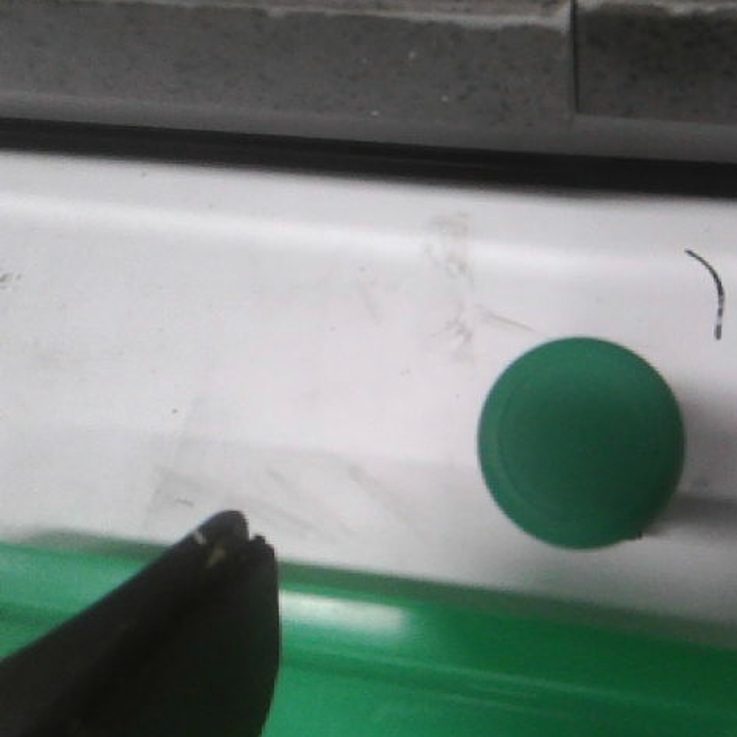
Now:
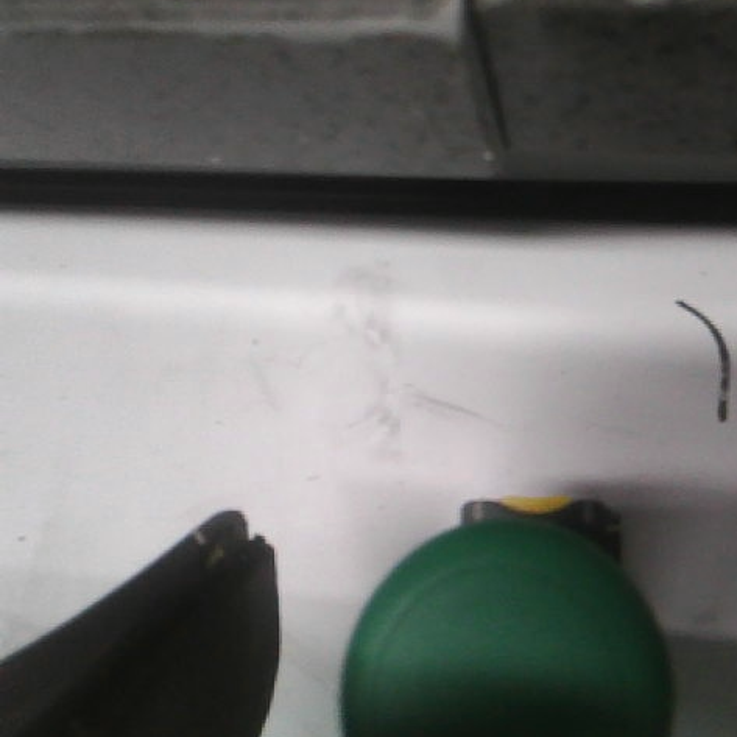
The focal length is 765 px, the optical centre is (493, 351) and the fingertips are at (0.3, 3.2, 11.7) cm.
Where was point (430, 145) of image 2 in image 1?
[531, 105]
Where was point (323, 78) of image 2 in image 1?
[475, 53]
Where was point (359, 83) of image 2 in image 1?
[498, 57]
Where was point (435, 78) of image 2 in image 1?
[546, 56]
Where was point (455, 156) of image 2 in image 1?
[545, 115]
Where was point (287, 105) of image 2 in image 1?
[443, 72]
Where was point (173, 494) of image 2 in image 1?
[297, 381]
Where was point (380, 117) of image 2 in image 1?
[505, 82]
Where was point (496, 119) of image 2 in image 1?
[574, 88]
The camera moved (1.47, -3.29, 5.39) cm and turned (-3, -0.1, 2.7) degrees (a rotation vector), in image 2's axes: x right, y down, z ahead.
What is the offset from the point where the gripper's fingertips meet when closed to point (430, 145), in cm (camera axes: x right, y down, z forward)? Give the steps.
In image 1: (531, 105)
Lens distortion: small
Corrected for the turn = (531, 105) rotated by (3, 0.1, -2.7) degrees = (520, 58)
Disparity in x = 520 − 430 = 90 px
Pixels from centre = 520 − 493 = 27 px
Depth = (focal length × move right − pixels from centre × move ahead) / disparity = (765 × 1.47 − 27 × 5.39) / 90 = (1124.55 − 145.53) / 90 = 979.02 / 90 = 10.9 cm
Right of the camera = (x − centre x) × depth / focal length = (430 − 493) × 10.9 / 765 = -0.9 cm
Down from the camera = (y − centre y) × depth / focal length = (145 − 351) × 10.9 / 765 = -2.9 cm
From the fingertips = (right, down, depth) − fingertips = (-0.9, -2.9, 10.9) − (0.3, 3.2, 11.7) = (-1.2, -6.1, -0.8) cm
Is that point where the fingertips would close? no
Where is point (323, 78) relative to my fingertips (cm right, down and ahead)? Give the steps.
In image 1: (475, 53)
Lens distortion: small
Corrected for the turn = (475, 53) rotated by (3, 0.1, -2.7) degrees = (461, 7)
Disparity in x = 461 − 323 = 138 px
Pixels from centre = 461 − 493 = -32 px
Depth = (focal length × move right − pixels from centre × move ahead) / disparity = (765 × 1.47 − (-32) × 5.39) / 138 = (1124.55 − (-172.48)) / 138 = 1297.03 / 138 = 9.4 cm
Right of the camera = (x − centre x) × depth / focal length = (323 − 493) × 9.4 / 765 = -2.1 cm
Down from the camera = (y − centre y) × depth / focal length = (78 − 351) × 9.4 / 765 = -3.4 cm
From the fingertips = (right, down, depth) − fingertips = (-2.1, -3.4, 9.4) − (0.3, 3.2, 11.7) = (-2.4, -6.6, -2.3) cm
Is that point where the fingertips would close? no
